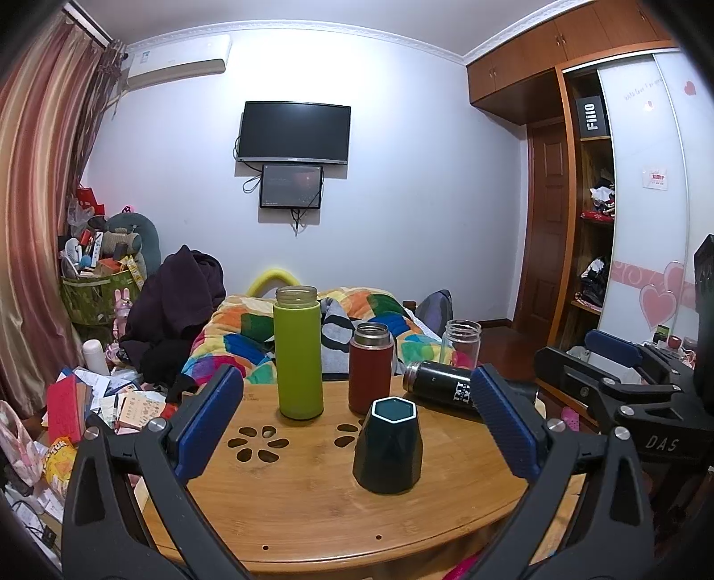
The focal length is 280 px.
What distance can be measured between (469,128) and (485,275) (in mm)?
1332

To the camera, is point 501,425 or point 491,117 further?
point 491,117

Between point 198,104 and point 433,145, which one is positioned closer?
point 198,104

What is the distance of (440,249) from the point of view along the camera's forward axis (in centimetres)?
211.5

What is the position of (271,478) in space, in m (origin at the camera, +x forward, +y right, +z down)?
(0.232, -0.092, 0.204)

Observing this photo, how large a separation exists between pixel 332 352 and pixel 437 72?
241.0cm

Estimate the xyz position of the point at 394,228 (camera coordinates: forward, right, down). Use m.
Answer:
(1.977, 0.268, -0.446)

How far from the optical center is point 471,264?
2.23 m

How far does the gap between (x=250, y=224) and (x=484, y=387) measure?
1854 mm

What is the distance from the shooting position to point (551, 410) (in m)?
1.15

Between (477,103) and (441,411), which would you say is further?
(477,103)

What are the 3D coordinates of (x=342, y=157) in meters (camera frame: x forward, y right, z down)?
(1.702, -0.100, -0.887)

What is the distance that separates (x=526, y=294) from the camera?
7.457ft

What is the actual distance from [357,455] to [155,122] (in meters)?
2.30

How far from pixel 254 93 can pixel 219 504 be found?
2132mm

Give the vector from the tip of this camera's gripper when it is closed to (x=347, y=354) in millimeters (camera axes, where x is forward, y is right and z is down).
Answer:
(516, -25, 122)

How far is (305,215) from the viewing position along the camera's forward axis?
5.899ft

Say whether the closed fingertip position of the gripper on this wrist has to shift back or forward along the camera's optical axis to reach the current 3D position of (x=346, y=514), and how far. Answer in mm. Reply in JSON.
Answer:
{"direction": "forward", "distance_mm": 64}

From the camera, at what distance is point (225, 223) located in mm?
1666

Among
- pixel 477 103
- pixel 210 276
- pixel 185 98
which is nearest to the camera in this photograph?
pixel 210 276

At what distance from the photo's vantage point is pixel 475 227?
2163 millimetres

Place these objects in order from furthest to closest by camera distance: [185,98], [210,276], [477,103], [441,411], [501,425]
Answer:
[477,103]
[185,98]
[210,276]
[441,411]
[501,425]

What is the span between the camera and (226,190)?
1611 millimetres

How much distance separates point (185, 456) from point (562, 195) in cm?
262.3

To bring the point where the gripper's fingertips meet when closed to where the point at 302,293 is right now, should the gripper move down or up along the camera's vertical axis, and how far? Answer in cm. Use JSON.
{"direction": "up", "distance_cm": 2.9}

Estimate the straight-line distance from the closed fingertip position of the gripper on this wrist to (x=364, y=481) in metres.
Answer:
0.19

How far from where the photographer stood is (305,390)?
343mm
